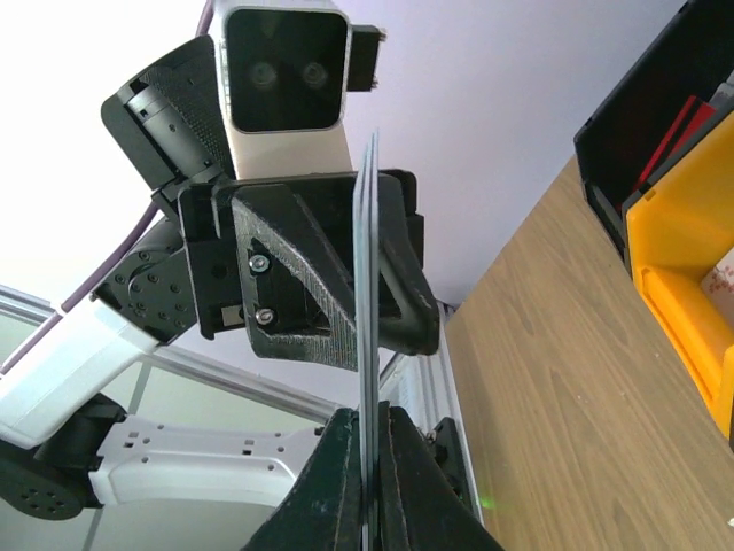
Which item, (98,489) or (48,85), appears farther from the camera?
(48,85)

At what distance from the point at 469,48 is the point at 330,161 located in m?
0.39

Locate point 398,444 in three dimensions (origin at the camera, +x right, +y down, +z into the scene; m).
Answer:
(0.005, 0.027, 0.074)

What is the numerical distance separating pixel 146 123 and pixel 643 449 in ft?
1.17

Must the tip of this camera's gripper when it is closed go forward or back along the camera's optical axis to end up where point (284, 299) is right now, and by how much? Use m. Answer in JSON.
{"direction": "forward", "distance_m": 0.071}

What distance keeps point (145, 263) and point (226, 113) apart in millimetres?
138

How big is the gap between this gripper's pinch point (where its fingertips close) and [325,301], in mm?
44

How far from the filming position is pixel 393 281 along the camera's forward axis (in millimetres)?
135

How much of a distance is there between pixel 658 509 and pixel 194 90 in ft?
1.15

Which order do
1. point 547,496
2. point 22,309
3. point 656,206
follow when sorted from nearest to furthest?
1. point 656,206
2. point 547,496
3. point 22,309

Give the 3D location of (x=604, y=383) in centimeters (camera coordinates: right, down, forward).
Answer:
(18.1, 8.2, 34.1)

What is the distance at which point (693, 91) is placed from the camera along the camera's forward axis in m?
0.33

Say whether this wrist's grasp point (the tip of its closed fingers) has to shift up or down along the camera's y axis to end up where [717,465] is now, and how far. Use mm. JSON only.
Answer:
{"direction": "down", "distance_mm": 72}

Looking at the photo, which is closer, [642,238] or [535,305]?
[642,238]

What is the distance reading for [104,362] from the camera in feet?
1.02

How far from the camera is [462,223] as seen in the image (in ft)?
1.99

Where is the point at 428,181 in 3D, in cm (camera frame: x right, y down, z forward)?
(7.6, -12.2, 57.7)

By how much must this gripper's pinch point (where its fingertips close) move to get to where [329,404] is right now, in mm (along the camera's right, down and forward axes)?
(-69, 190, 692)

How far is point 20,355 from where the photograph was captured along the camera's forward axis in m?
0.33

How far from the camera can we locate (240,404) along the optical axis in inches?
30.19

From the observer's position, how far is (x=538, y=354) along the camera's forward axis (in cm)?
42.8

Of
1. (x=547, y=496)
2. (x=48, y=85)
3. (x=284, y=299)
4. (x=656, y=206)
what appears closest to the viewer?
(x=284, y=299)

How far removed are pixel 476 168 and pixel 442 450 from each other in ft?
1.12

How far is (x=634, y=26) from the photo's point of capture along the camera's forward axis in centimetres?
47.2

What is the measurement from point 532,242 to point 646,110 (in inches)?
7.65

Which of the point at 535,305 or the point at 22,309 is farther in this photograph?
the point at 22,309

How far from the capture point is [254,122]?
6.48 inches
